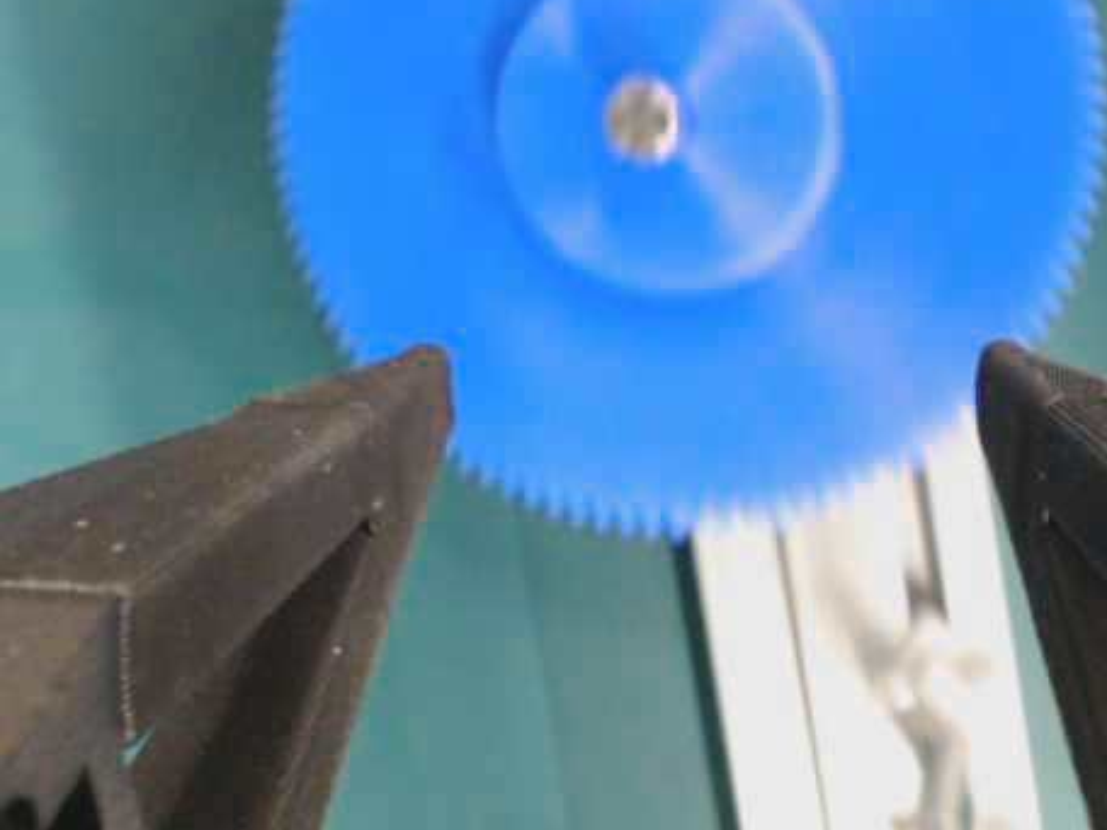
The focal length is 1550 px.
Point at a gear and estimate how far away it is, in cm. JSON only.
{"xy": [693, 98], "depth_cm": 27.1}
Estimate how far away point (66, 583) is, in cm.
9.8
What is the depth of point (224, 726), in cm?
13.0
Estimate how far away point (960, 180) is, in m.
0.275
